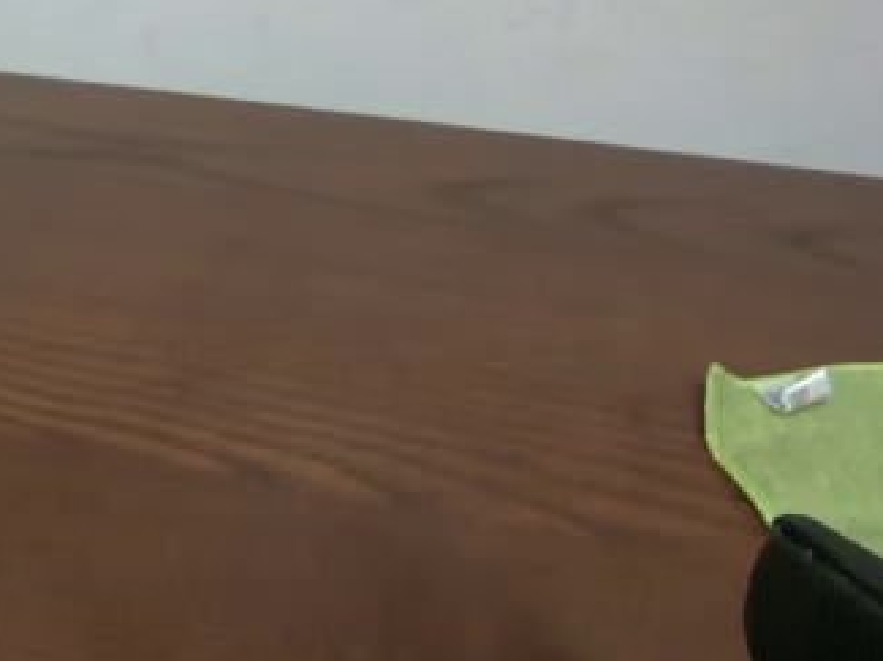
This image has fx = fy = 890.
Prompt: If the small white tag at [789, 395] were pushed directly toward the centre of the photo, which way would it move in the image, right or left?
[a] left [b] right
Response: [a]

Prompt: To come at the small white tag at [789, 395] from its side facing away from the gripper, should you approach it from its left or right, in the camera's view?
[a] right [b] left
Response: [a]

